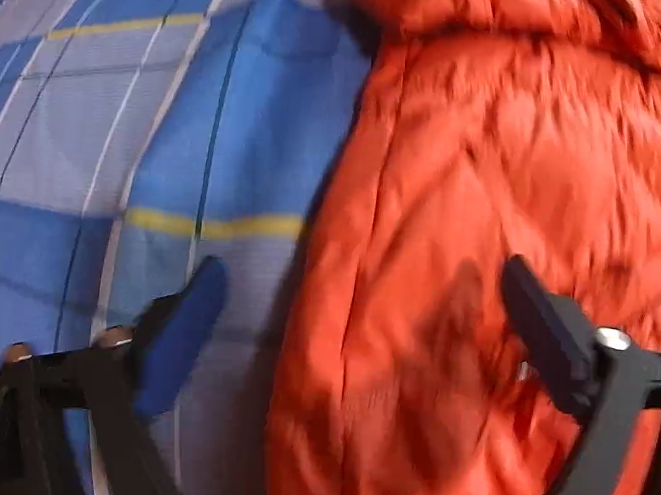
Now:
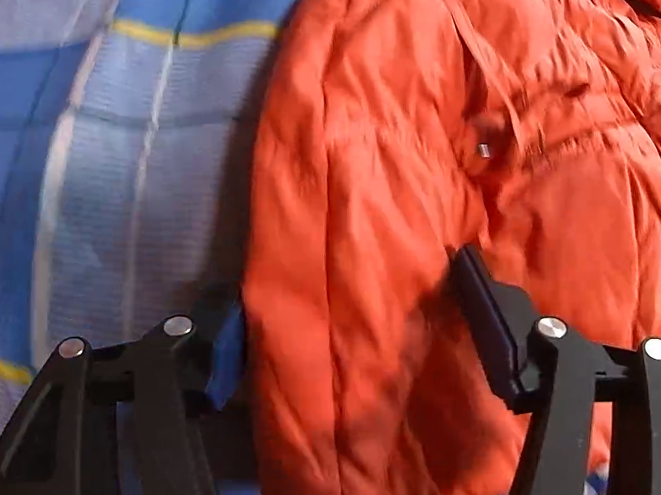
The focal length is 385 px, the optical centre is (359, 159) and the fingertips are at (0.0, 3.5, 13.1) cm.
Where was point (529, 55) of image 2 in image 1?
[583, 237]
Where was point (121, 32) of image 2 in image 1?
[139, 222]
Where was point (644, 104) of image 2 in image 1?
out of view
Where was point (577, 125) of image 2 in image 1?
[628, 309]
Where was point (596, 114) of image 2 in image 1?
[650, 286]
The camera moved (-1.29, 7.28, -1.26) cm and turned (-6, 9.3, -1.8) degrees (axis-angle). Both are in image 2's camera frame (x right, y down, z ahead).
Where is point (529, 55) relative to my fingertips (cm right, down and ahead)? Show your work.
Match in image 1: (583, 237)
Lens distortion: too large to triangulate
Depth ≈ 16.8 cm
Right of the camera ≈ 8.2 cm
Down from the camera ≈ -5.0 cm
Offset = (right, down, depth) - fingertips = (8.2, -5.0, 16.8) - (0.0, 3.5, 13.1) = (8.2, -8.5, 3.7) cm
Would the fingertips close on that exact spot? no
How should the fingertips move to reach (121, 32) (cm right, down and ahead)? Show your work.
Match in image 1: (139, 222)
Lens distortion: too large to triangulate
Depth ≈ 16.5 cm
Right of the camera ≈ -12.4 cm
Down from the camera ≈ -6.7 cm
Offset = (right, down, depth) - fingertips = (-12.4, -6.7, 16.5) - (0.0, 3.5, 13.1) = (-12.4, -10.2, 3.4) cm
Would the fingertips close on that exact spot? no
